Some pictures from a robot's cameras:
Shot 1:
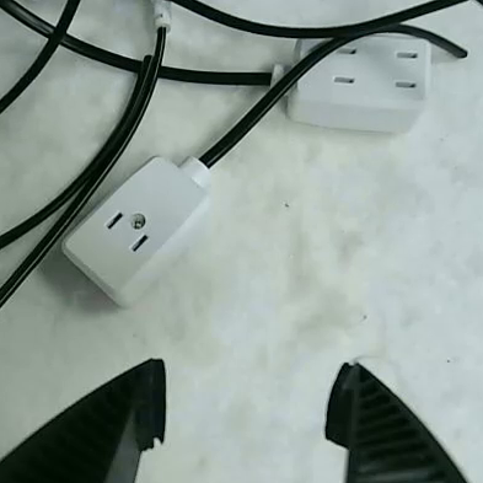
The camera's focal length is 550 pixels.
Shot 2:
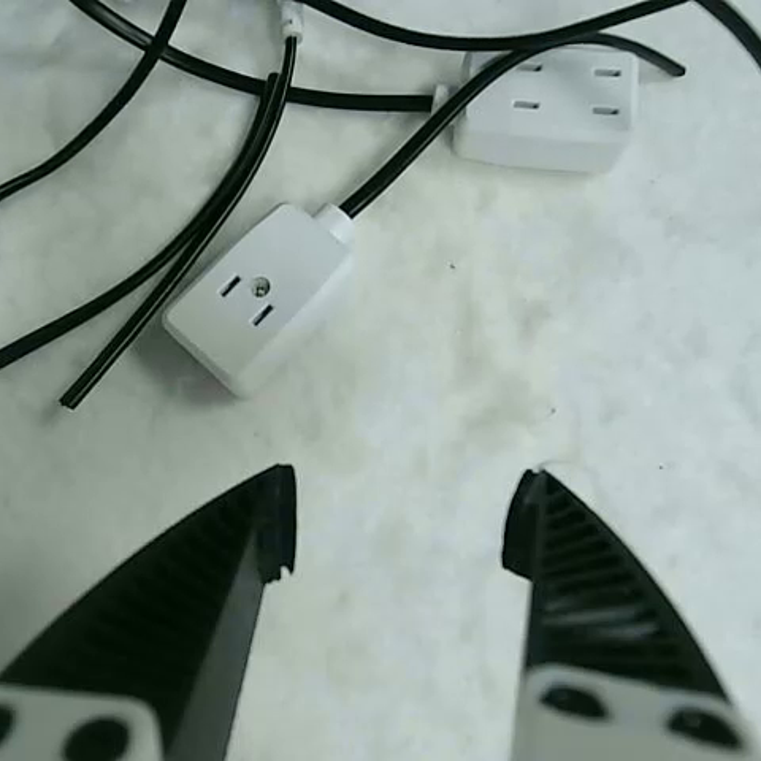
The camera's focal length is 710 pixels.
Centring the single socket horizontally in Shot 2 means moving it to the right.
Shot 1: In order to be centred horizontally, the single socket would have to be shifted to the right.
